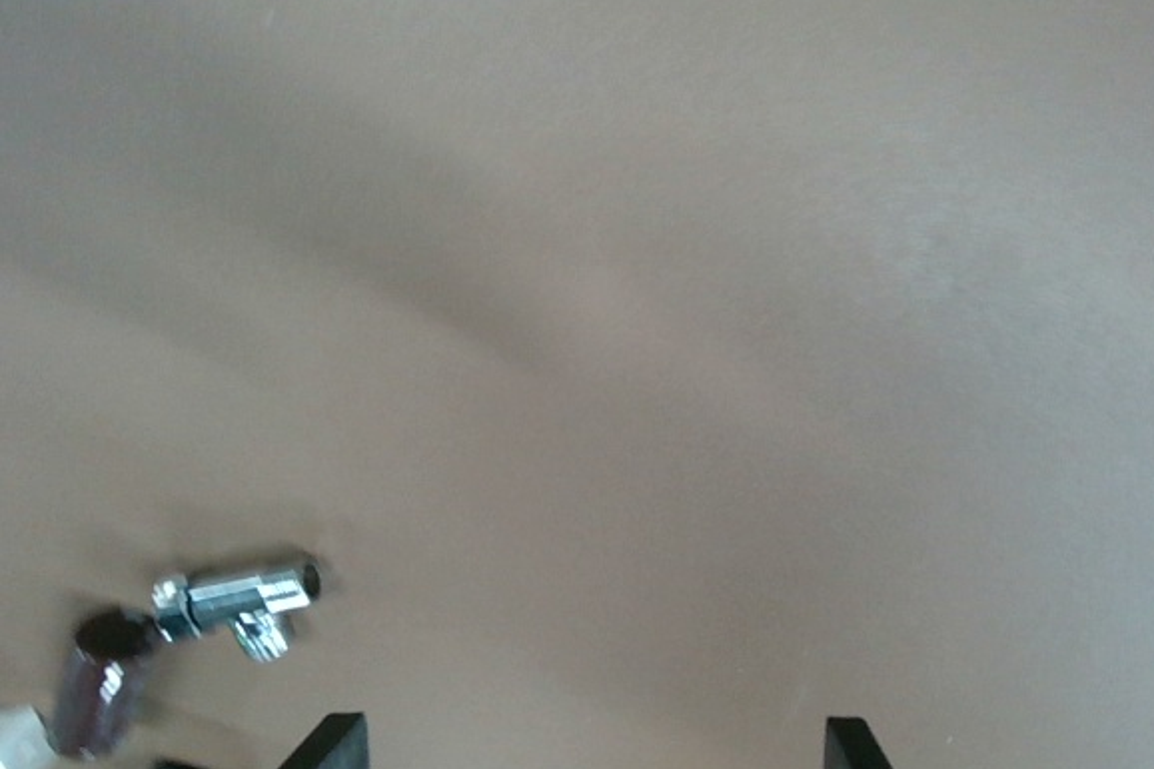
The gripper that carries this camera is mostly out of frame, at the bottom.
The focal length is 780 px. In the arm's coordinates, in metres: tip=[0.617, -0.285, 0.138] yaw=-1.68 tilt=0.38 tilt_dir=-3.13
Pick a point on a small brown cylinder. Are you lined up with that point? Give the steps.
Small brown cylinder: at (108, 666)
Spot straight below the gripper: (597, 461)
Error right in the image ~ -0.192 m
Error up in the image ~ -0.069 m
Image right, in the arm's axes = (cos(yaw), sin(yaw)) = (cos(-1.68), sin(-1.68)) = (-0.109, -0.994)
Image up, in the arm's axes = (-sin(yaw), cos(yaw)) = (0.994, -0.109)
Move = error right * image right + error up * image up = -0.192 * (-0.109, -0.994) + (-0.069) * (0.994, -0.109) = (-0.048, 0.198) m
Goal = tip + move = (0.617, -0.285) + (-0.048, 0.198) = (0.569, -0.087) m
Length of the move = sqrt((-0.048)**2 + 0.198**2) = 0.204 m
Lined up (within 0.02 m)? 0.204 >= 0.02, so no
